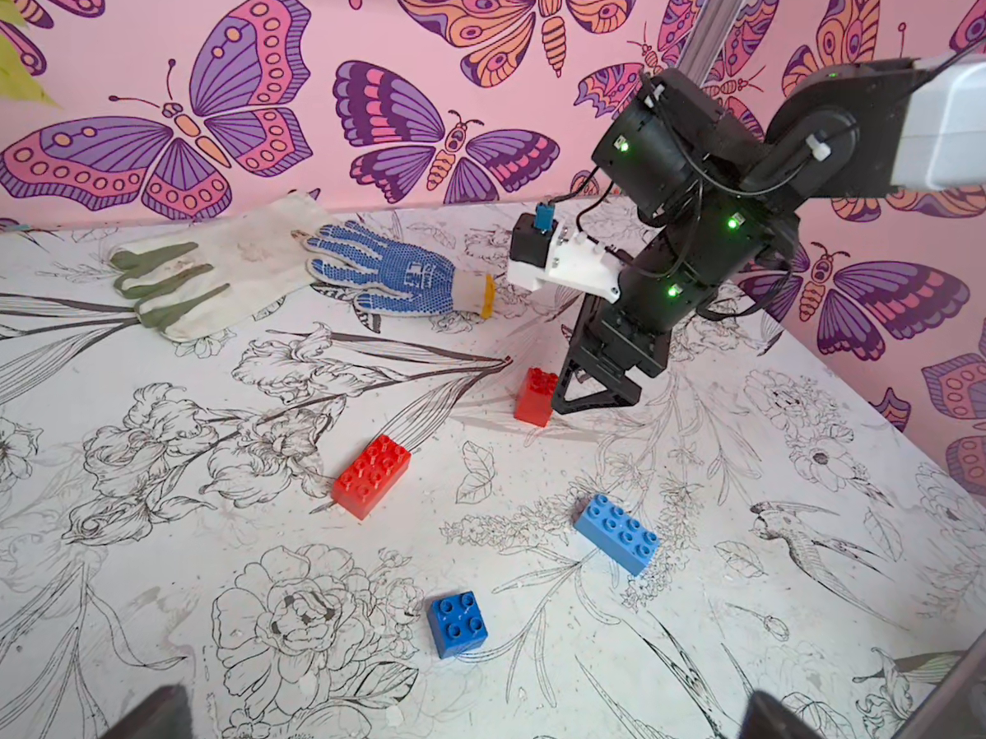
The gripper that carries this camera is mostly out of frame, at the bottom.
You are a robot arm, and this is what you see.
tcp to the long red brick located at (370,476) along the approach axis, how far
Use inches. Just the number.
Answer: 11.9
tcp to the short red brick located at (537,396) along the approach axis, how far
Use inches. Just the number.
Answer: 16.5
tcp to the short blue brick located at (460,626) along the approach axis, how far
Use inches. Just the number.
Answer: 8.4
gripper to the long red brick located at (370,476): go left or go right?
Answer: left
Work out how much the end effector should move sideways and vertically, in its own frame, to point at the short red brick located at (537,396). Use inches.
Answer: right: 2.4, then down: 5.6
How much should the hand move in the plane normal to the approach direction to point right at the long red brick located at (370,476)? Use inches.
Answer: left: 3.2, then down: 6.0
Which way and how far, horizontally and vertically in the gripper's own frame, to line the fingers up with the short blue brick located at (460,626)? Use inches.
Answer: left: 0.4, then down: 8.2
